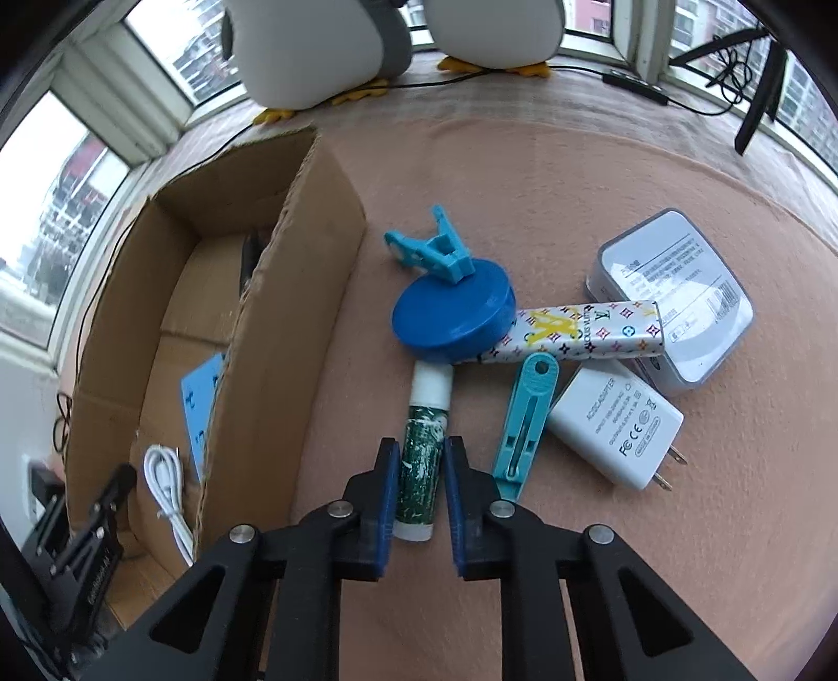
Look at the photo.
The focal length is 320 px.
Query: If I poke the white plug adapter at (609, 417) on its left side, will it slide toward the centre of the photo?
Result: no
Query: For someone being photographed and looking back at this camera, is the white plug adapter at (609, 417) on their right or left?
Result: left
